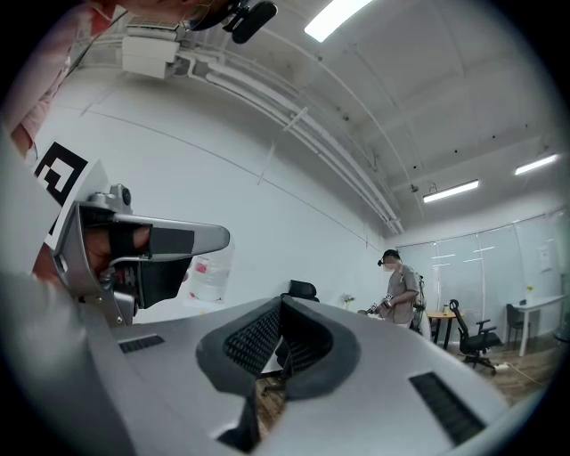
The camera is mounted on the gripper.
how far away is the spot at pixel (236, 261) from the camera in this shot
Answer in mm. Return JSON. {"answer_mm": 1109}
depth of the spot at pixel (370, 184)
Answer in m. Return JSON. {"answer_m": 1.891}
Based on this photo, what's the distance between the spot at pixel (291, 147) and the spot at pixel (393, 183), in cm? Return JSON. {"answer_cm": 271.6}
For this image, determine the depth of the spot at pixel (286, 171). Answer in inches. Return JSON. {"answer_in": 65.3}
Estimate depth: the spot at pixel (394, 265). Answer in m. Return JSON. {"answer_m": 1.396}
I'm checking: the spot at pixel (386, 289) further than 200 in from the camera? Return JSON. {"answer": false}
